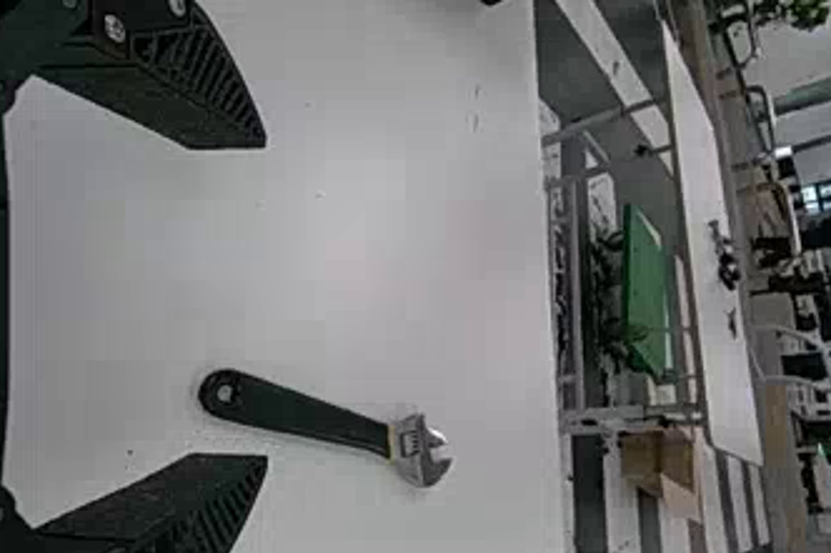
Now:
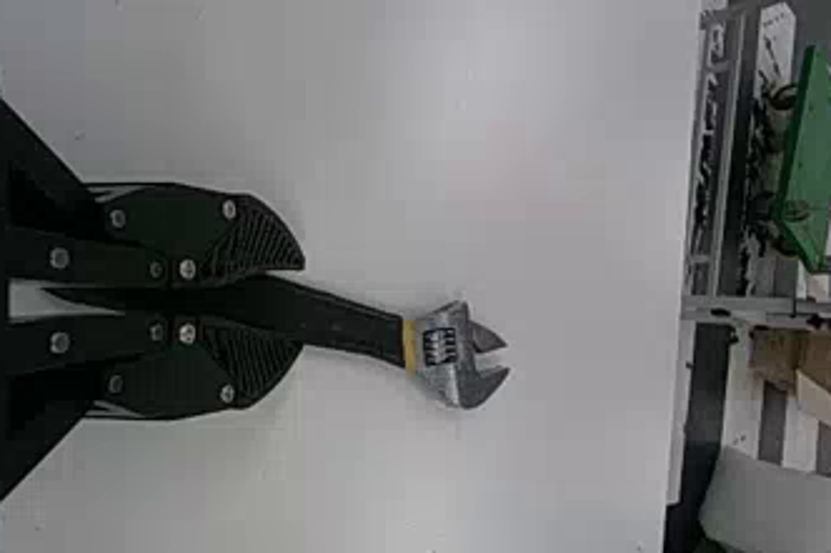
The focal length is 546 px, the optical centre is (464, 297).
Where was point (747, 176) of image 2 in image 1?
[594, 305]
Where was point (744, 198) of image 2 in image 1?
[595, 324]
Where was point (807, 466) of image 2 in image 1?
out of view
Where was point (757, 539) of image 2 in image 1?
out of view
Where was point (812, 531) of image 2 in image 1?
out of view
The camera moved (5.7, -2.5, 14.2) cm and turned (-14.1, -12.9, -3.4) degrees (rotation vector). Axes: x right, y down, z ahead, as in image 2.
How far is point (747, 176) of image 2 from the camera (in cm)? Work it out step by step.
Same point in image 1: (594, 305)
Lens distortion: small
Corrected for the turn = (594, 305) rotated by (14.1, 12.9, 3.4) degrees = (743, 175)
Parallax in x = 743 − 747 = -4 px, too small to triangulate
Depth by eye ≈ 214.6 cm
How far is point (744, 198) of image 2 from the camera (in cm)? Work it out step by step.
Same point in image 1: (595, 324)
Lens distortion: small
Corrected for the turn = (595, 324) rotated by (14.1, 12.9, 3.4) degrees = (741, 197)
Parallax in x = 741 − 744 = -3 px, too small to triangulate
Depth by eye ≈ 213.2 cm
